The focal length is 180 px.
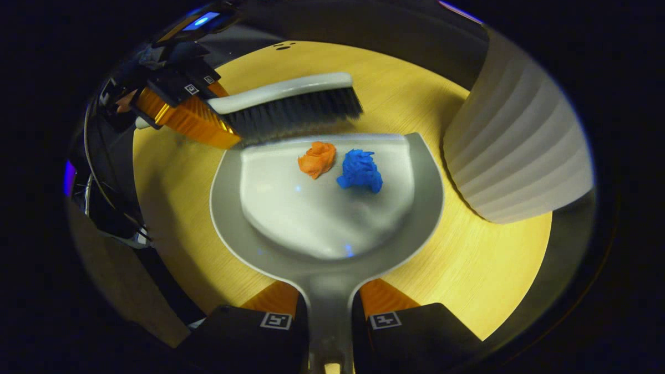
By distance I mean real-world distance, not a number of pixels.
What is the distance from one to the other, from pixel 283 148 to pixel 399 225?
0.149m

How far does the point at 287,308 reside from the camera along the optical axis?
0.076 m

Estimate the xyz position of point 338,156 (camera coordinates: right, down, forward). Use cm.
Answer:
(0.6, -3.6, 18.3)

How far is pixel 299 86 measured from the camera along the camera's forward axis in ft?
0.398

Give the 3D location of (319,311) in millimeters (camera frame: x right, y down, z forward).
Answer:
(-7, 84, 81)

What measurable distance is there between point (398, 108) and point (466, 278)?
11.88 inches

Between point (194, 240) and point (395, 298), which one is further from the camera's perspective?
point (194, 240)

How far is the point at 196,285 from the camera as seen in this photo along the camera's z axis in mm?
139

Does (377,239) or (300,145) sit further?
(300,145)

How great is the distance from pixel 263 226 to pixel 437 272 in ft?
0.641

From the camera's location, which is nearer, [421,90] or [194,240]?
[194,240]

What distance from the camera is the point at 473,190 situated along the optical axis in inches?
6.16

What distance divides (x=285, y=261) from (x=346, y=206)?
80 mm

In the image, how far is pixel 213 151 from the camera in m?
0.220

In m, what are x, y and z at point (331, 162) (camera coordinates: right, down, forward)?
(-0.001, -0.028, 0.174)

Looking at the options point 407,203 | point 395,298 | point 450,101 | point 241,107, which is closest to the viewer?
point 395,298

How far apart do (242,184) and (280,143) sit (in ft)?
0.217

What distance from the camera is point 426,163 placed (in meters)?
0.150

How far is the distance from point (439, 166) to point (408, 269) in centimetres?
15.5

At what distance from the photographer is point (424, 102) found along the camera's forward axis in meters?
0.266

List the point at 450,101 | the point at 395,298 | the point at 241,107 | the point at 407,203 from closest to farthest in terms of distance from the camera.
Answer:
1. the point at 395,298
2. the point at 241,107
3. the point at 407,203
4. the point at 450,101

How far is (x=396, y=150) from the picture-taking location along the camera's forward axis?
180 mm

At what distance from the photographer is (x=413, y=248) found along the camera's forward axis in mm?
110
